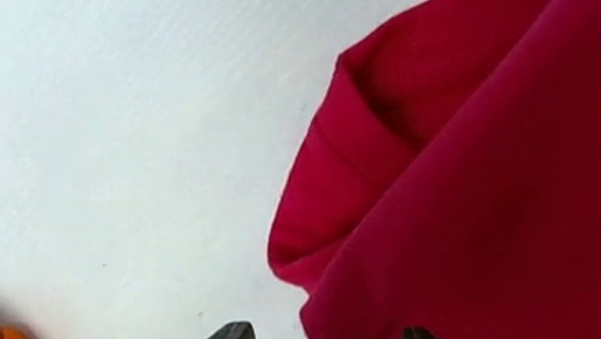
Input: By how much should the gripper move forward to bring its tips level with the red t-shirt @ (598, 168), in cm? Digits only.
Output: 3.4
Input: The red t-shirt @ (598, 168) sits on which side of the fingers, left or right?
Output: right
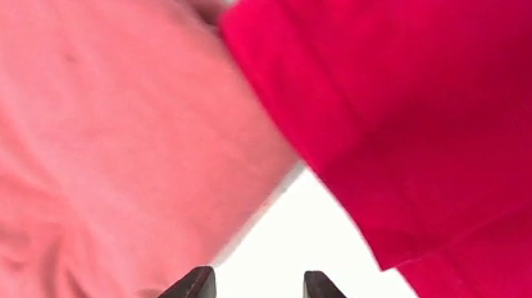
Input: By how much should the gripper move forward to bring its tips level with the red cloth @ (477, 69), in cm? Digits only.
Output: 6.3
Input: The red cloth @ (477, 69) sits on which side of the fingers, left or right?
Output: right
